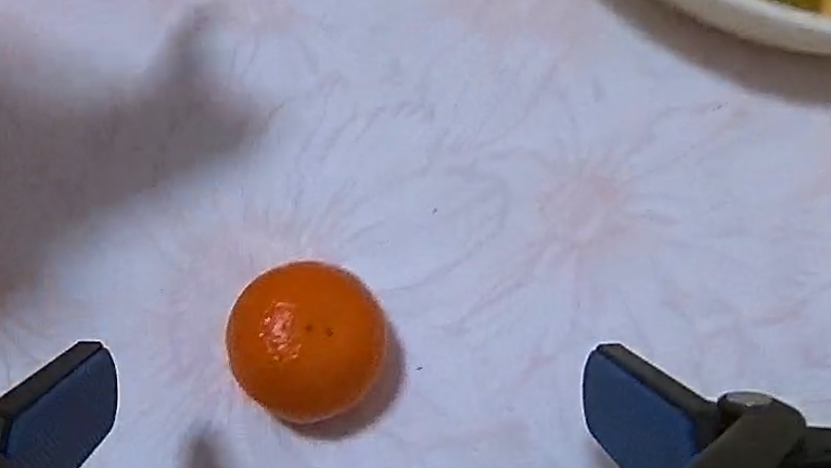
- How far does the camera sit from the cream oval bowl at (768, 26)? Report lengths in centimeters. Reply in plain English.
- The camera sees the cream oval bowl at (768, 26) at a depth of 20.8cm.
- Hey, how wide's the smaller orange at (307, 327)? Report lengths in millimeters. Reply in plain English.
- The smaller orange at (307, 327) is roughly 37mm across.
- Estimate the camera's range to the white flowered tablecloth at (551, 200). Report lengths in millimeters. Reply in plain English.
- The estimated depth of the white flowered tablecloth at (551, 200) from the camera is 218mm.
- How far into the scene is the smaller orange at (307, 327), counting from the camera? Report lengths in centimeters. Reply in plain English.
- The smaller orange at (307, 327) is at a depth of 17.5cm.
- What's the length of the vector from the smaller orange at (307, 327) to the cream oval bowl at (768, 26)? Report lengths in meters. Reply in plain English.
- The smaller orange at (307, 327) and the cream oval bowl at (768, 26) sit about 0.153m from each other.
